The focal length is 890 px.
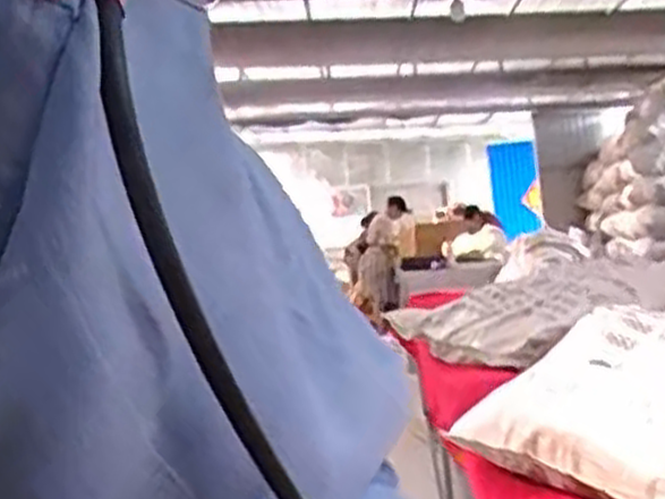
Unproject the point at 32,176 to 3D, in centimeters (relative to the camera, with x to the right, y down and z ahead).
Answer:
(-4.9, -1.2, 15.1)

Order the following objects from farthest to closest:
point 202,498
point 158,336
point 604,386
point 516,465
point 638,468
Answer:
point 516,465, point 604,386, point 638,468, point 202,498, point 158,336

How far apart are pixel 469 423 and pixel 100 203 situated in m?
1.107

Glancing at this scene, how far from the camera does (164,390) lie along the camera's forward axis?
175 millimetres

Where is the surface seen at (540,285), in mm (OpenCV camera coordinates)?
(536, 92, 2257)

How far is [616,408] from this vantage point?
1016 millimetres

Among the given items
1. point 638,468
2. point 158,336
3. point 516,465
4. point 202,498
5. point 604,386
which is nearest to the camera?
point 158,336

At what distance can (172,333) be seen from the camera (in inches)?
6.66

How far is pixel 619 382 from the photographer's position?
1.032m

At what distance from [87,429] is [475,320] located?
220.9cm

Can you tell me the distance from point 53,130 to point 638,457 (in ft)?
3.015

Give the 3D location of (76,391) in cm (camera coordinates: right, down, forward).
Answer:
(-4.4, 2.5, 16.2)

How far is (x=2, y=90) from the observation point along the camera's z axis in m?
0.148

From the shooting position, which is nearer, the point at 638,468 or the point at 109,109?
the point at 109,109

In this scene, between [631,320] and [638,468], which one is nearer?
[638,468]

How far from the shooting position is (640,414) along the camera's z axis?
963 mm

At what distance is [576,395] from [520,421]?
0.101 meters

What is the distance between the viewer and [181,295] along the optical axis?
16.4 centimetres

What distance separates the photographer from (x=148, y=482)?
0.614ft

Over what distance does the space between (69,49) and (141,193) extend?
2.6 centimetres

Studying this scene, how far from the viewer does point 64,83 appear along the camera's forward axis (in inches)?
5.72
